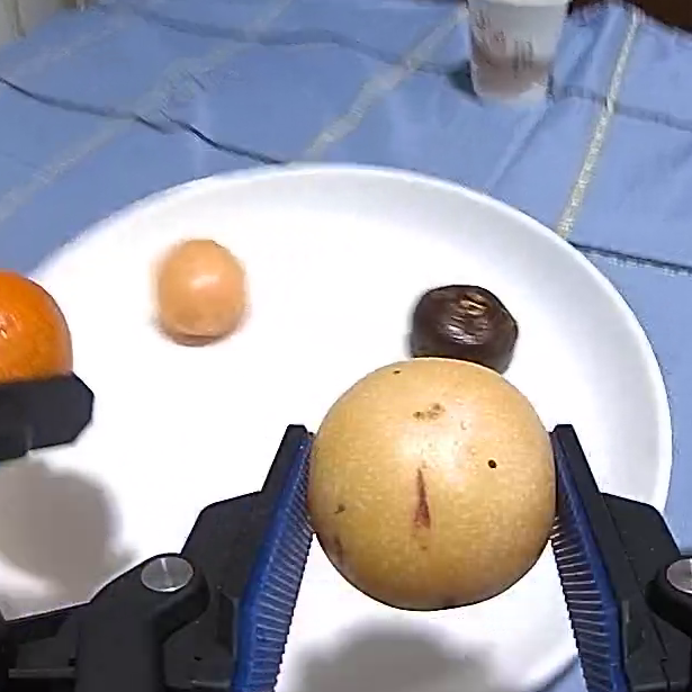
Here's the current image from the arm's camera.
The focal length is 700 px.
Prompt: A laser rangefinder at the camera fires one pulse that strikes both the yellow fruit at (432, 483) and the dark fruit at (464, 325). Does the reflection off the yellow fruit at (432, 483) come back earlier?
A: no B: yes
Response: B: yes

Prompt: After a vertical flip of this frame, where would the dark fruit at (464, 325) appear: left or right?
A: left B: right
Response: B: right

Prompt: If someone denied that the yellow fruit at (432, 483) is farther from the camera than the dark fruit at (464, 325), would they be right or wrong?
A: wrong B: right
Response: B: right

